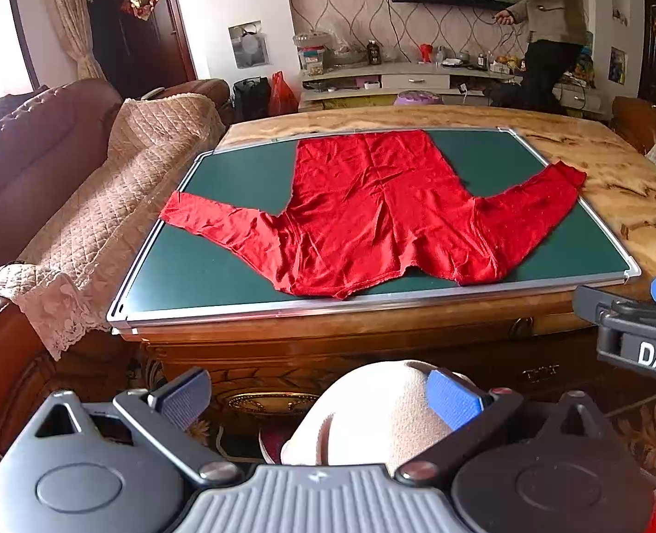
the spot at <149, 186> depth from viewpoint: 107.2 centimeters.
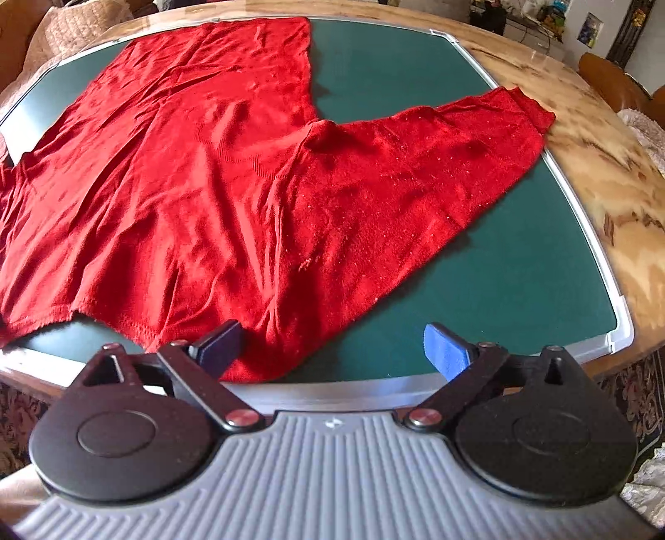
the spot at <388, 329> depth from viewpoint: 16.7 centimeters.
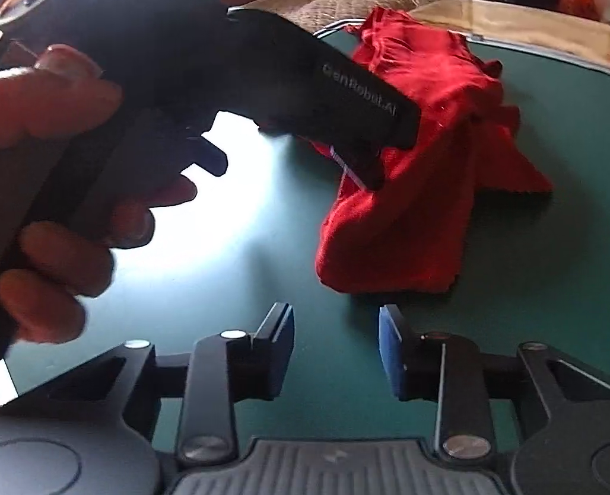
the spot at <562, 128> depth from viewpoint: 38.7 centimeters.
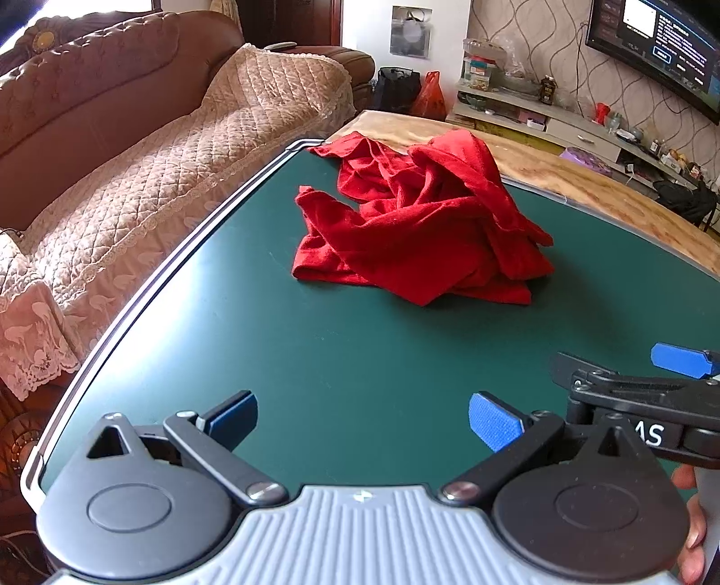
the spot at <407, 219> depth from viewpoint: 24.9 centimeters.
